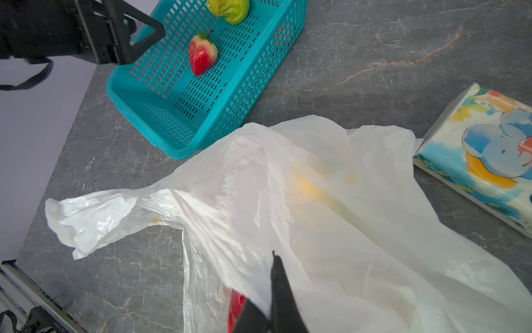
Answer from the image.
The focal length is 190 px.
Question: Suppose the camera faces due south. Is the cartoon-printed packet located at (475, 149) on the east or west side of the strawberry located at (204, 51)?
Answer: west

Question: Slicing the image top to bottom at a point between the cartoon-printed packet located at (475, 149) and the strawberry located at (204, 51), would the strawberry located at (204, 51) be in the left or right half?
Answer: left

